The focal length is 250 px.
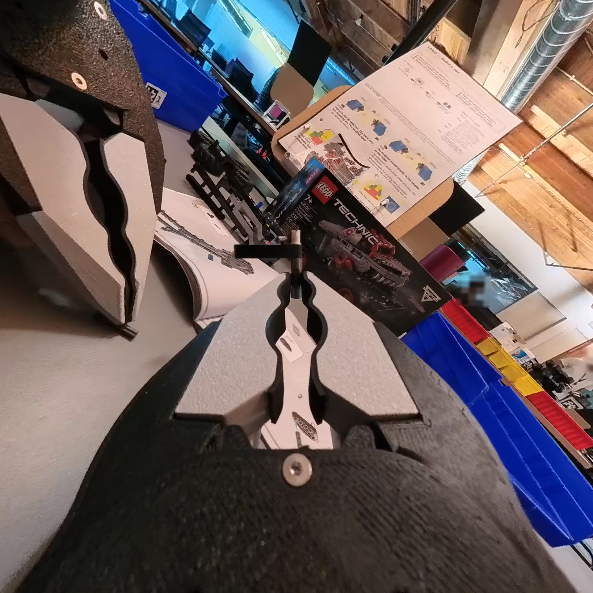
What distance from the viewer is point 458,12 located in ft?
10.772

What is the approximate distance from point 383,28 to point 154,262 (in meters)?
6.872

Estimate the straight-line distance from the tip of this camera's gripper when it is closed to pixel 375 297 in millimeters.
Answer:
261

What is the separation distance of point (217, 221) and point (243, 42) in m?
6.591

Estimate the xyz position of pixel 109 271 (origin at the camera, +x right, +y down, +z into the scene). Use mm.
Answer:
(-93, -12, 124)

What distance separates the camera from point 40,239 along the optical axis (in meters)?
0.106

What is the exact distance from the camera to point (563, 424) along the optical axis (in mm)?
1490

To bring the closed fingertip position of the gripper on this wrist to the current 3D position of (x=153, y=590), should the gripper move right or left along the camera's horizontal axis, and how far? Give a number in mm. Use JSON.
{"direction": "left", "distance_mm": 21}

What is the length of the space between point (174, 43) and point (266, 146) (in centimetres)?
166.0

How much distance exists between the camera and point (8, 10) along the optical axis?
89 mm

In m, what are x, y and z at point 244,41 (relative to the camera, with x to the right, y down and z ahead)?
(-1.008, -4.915, 4.791)

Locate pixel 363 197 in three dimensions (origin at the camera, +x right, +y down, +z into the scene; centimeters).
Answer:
(13.2, -19.3, 48.6)

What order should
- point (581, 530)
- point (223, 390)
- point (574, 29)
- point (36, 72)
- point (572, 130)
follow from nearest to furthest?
point (223, 390)
point (36, 72)
point (581, 530)
point (574, 29)
point (572, 130)

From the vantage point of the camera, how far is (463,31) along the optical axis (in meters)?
3.322

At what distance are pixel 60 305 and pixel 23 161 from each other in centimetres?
7.1

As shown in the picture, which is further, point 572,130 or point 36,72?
point 572,130

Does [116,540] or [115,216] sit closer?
[116,540]

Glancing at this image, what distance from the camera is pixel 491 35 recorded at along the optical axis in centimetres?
257.8

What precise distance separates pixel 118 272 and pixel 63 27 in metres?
0.104

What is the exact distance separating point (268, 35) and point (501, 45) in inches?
174.55

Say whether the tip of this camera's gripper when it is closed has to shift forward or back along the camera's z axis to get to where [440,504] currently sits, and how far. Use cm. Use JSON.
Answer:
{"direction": "back", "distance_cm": 10.8}

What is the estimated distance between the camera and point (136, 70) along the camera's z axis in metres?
0.135

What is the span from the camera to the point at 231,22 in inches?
183.78

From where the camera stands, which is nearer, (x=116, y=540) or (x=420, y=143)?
(x=116, y=540)

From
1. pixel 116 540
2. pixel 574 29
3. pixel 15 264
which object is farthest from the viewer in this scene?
pixel 574 29

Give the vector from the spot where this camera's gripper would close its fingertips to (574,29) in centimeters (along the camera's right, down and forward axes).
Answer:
(204.9, -195.5, 168.5)

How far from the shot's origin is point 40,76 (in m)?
0.099
